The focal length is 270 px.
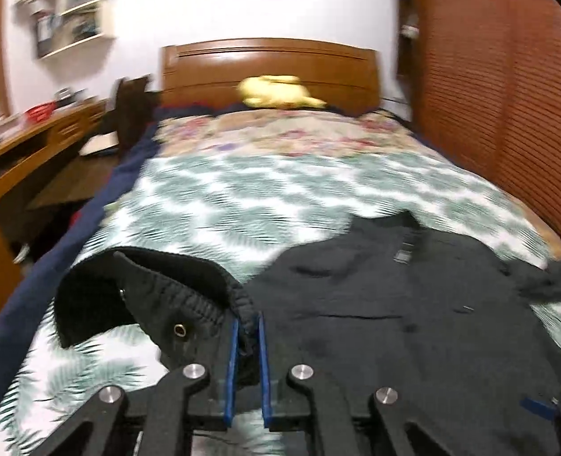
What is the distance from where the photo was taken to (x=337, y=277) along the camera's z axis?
1.387 ft

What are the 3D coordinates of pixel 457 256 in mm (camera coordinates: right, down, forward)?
(372, 51, 482)

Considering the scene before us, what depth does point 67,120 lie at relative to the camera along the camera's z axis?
3.463 feet

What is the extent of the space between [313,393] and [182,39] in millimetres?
1965

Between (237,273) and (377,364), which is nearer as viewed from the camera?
(377,364)

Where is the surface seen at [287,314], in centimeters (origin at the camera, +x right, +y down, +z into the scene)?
(1.1, 11.0, 33.7)

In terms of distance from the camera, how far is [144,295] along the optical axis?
0.429ft

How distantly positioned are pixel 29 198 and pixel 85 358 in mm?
1088

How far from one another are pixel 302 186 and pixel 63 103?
1802 mm

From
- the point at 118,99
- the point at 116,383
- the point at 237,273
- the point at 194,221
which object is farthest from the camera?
the point at 118,99

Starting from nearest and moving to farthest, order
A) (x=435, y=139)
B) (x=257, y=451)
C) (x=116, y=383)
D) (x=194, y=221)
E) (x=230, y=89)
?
(x=257, y=451) → (x=116, y=383) → (x=194, y=221) → (x=435, y=139) → (x=230, y=89)

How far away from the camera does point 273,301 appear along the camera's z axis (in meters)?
0.35

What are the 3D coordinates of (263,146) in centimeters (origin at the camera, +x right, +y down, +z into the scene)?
(-6.4, -32.7, 106.8)

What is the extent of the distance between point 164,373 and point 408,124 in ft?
5.66

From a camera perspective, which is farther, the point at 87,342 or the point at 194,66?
the point at 194,66

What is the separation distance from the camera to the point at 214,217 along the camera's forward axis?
23.06 inches

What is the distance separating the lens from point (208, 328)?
115 millimetres

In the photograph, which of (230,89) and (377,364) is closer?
(377,364)

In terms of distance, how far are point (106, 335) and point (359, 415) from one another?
382mm

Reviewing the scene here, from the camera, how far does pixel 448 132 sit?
1.22 m

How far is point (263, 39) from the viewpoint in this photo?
1.47 m

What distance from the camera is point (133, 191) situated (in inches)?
27.32

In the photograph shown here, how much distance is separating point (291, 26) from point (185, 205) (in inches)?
62.48
